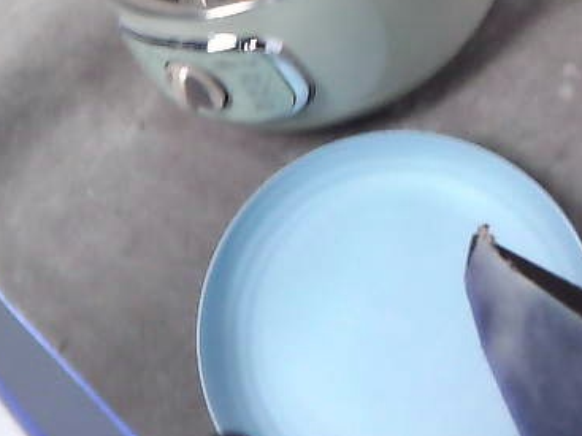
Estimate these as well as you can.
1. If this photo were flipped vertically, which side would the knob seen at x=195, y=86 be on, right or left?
left
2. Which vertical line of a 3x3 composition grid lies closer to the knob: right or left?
left
